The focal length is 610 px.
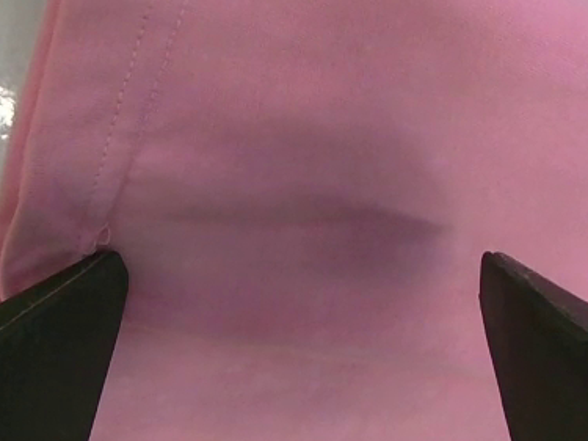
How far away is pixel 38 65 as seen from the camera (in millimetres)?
131

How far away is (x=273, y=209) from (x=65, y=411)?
0.208ft

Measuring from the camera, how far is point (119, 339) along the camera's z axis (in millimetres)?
162

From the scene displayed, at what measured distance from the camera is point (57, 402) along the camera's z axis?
0.383 feet

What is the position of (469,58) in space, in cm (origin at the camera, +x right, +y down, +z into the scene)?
(4.4, -4.0, 14.7)

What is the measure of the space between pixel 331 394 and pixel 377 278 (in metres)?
0.040

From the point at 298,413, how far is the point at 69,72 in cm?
11.4

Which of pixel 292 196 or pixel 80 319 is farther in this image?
pixel 292 196

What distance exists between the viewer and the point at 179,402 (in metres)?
0.174

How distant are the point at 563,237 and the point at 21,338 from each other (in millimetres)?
143

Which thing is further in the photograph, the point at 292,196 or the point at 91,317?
the point at 292,196

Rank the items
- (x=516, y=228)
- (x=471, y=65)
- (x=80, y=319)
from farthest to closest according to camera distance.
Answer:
(x=516, y=228) > (x=471, y=65) > (x=80, y=319)

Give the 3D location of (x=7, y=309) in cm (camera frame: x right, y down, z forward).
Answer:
(-4.9, 1.5, 10.9)

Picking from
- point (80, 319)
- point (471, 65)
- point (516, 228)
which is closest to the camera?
point (80, 319)

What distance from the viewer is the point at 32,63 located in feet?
0.437

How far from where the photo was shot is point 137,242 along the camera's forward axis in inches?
5.92

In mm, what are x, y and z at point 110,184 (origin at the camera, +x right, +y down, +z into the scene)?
(-42, -8, 142)

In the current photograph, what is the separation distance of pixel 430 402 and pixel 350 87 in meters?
0.104

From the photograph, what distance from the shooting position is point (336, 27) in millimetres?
138

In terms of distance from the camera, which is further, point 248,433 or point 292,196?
point 248,433

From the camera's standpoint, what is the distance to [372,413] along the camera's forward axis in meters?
0.190

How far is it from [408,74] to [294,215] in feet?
0.149

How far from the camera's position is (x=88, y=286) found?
0.131 m
